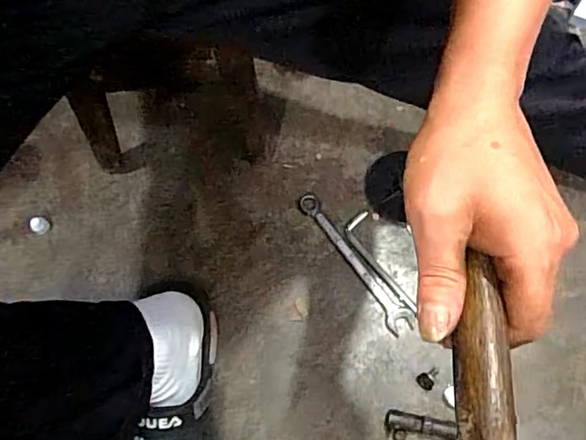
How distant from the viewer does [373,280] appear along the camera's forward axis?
26.24 inches

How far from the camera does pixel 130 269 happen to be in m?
0.669

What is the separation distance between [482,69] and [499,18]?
28 millimetres

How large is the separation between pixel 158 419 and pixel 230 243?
0.240 meters

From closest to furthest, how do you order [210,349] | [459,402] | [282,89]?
[459,402]
[210,349]
[282,89]

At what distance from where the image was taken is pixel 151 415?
0.507 meters

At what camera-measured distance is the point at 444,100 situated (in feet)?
0.876

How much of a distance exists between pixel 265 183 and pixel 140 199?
0.162 metres

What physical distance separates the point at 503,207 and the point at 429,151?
44mm

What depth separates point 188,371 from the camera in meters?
0.547

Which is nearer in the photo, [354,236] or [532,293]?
[532,293]

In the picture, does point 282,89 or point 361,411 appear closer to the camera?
point 361,411

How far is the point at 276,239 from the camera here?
2.275 ft

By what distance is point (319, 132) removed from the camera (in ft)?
2.456

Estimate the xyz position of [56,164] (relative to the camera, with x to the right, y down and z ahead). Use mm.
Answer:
(-312, -73, 724)

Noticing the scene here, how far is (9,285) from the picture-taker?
66.0cm

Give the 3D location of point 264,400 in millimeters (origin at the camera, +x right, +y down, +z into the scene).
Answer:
(-33, 208, 624)

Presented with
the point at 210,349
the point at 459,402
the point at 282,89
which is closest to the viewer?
the point at 459,402

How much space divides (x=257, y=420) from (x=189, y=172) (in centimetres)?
32.2

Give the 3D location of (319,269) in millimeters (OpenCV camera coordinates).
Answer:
(34, 62, 678)

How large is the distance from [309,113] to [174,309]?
0.347 meters

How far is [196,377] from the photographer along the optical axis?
556 mm

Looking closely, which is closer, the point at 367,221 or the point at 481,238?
the point at 481,238
